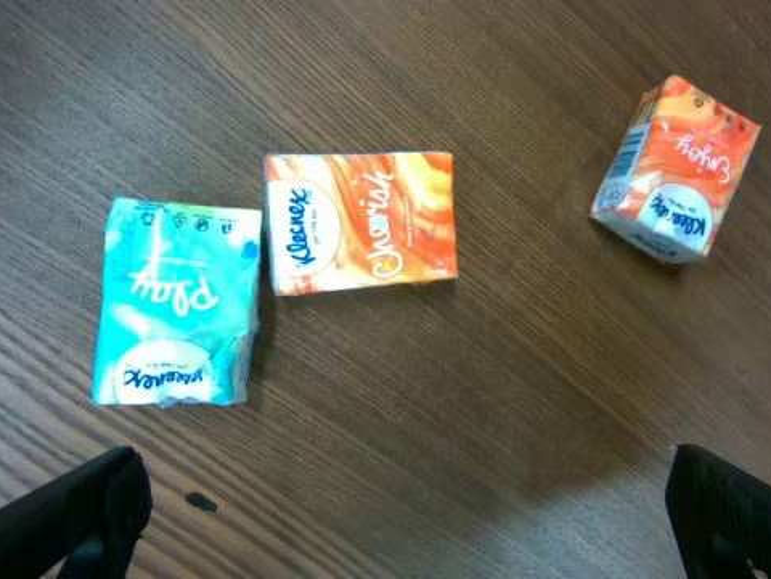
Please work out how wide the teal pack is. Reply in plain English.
The teal pack: about 49 millimetres.
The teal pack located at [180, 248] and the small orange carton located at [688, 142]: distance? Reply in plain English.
roughly 220 millimetres
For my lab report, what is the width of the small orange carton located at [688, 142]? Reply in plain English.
Something like 54 millimetres.
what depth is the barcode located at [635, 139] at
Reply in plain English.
Roughly 245 millimetres.
